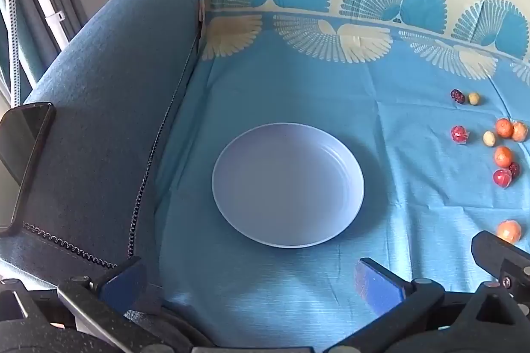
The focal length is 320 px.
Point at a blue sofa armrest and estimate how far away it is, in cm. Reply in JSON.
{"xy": [108, 103], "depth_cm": 34.3}
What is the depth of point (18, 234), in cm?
22.5
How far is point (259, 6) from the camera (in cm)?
61.9
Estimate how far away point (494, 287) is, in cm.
7.6
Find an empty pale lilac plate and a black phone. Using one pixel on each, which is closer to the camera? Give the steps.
Empty pale lilac plate: at (287, 185), depth ≈ 41.9 cm
Black phone: at (9, 169), depth ≈ 24.8 cm
Compare the depths: 24.8 < 41.9
Closer: black phone
